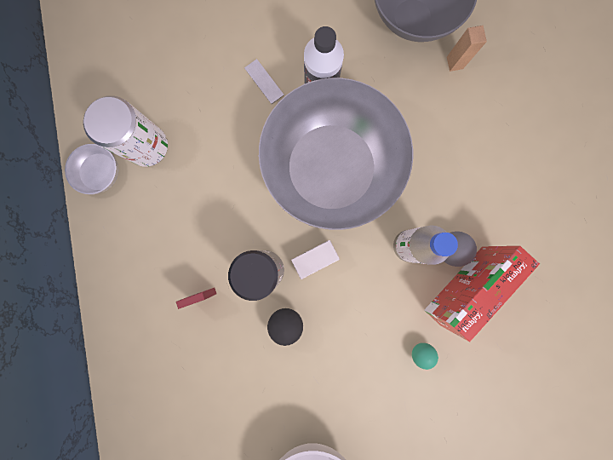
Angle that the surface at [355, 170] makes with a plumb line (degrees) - 90 degrees
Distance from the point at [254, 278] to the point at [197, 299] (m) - 0.115 meters
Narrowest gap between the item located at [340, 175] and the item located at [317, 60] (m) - 0.007 meters
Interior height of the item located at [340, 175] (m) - 0.078 meters
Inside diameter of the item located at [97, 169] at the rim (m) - 0.080 meters
